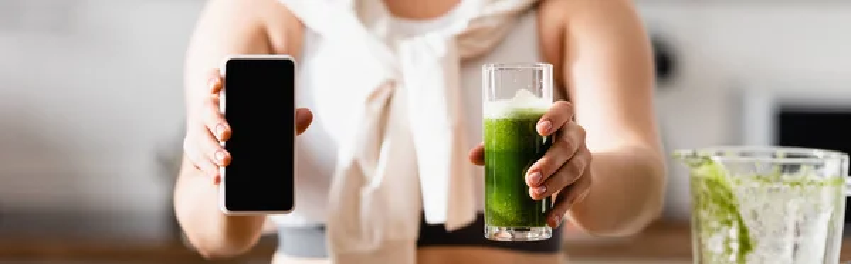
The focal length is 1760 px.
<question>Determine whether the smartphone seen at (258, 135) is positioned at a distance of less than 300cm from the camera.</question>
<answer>Yes</answer>
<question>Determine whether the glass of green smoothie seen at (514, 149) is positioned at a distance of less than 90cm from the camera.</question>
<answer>No</answer>
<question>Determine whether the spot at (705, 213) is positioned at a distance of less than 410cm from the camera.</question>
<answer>Yes</answer>
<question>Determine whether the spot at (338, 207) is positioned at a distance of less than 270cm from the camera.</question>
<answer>Yes</answer>
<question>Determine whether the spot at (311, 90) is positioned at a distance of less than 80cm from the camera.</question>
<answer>No</answer>
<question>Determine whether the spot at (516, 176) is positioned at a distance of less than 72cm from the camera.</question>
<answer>No</answer>
